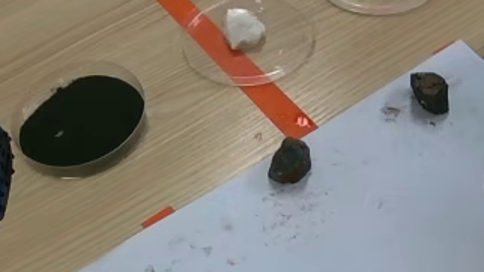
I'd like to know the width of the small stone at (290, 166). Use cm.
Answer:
Around 2.2 cm, I'd say.
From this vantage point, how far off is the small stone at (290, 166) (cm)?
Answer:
It's 33.1 cm away.
